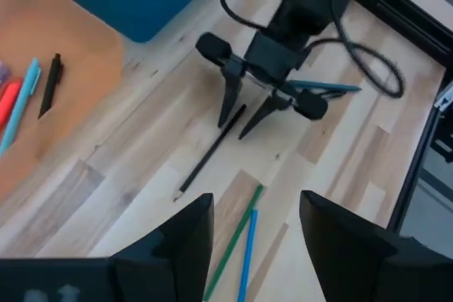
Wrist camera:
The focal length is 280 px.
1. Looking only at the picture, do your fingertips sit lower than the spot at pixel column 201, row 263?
No.
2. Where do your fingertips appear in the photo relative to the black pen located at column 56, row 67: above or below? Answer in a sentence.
The fingertips appear below the black pen located at column 56, row 67 in the photo.
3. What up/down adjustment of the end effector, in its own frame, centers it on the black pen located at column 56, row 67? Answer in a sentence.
In the gripper's frame, the vertical correction needed to align with the black pen located at column 56, row 67 is 0.042 meters up.
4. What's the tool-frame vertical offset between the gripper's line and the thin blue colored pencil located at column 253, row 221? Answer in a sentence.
According to the wrist camera, the thin blue colored pencil located at column 253, row 221 sits relative to the claw's center line at 0.150 meters down.
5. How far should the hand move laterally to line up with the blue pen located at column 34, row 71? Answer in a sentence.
To line the gripper up with the blue pen located at column 34, row 71, it needs to move 0.262 meters to the left.
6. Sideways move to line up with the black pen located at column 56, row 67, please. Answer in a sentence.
I need to move sideways to line up with the black pen located at column 56, row 67, and the move is 0.239 meters to the left.
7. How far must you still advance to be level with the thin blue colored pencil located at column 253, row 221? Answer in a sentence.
The approach depth from the fingertips to the thin blue colored pencil located at column 253, row 221 is about 0.216 meters.
